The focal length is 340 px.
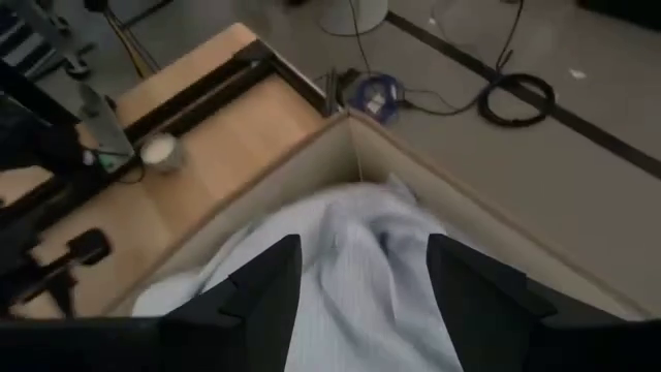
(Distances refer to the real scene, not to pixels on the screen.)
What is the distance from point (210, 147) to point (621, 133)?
4.098ft

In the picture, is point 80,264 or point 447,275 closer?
point 447,275

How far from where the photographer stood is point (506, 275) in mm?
74

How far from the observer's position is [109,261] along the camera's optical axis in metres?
0.475

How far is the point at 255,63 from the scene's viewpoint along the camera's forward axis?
1.788ft

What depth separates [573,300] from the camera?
6.4 centimetres

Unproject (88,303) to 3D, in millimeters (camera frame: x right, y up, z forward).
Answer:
(-333, -157, 453)

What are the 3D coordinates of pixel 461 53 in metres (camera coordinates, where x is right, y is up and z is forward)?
(0.516, 0.540, 1.344)

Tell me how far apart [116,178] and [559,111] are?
4.280ft

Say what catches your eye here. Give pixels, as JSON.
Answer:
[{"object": "light blue shirt-like cloth", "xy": [360, 270]}]

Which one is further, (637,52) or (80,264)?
(637,52)

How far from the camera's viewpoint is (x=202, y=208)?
48.9 cm

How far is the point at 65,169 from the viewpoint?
473 mm

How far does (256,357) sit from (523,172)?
1.190 metres

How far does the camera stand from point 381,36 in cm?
146.4

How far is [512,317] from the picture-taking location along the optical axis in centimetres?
6.4

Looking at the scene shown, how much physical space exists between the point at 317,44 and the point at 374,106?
484 millimetres

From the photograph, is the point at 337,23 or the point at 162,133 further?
the point at 337,23
